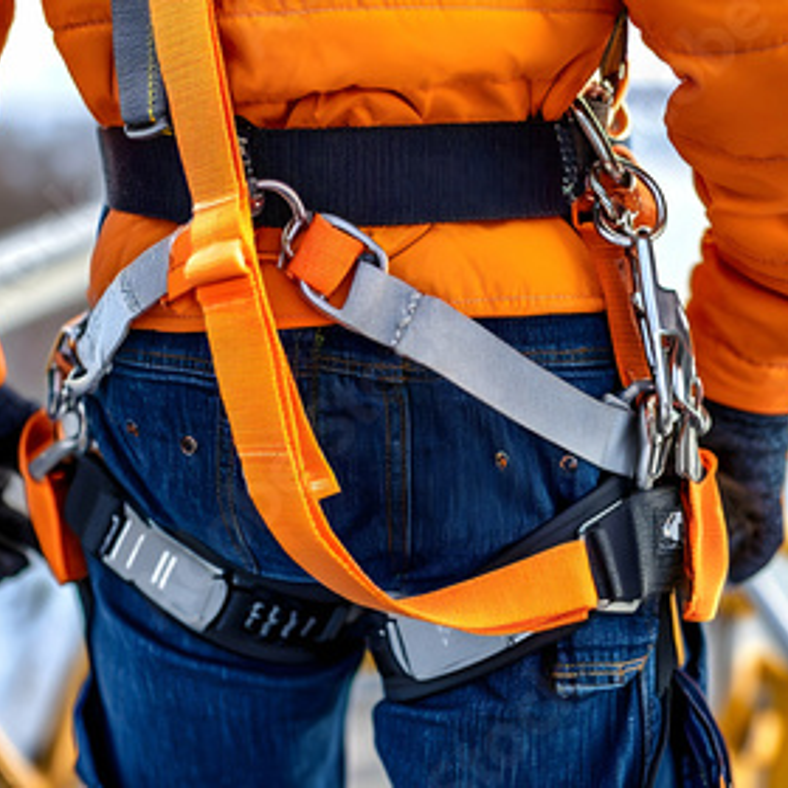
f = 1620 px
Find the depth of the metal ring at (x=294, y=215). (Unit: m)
about 0.89 m
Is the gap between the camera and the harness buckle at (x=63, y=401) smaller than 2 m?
yes
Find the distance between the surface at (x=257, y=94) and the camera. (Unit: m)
about 0.87 m
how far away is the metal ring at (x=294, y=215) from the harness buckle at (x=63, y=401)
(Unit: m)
about 0.22 m
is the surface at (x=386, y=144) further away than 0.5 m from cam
yes
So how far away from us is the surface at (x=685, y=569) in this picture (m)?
about 0.93 m
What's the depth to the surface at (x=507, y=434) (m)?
about 0.90 m
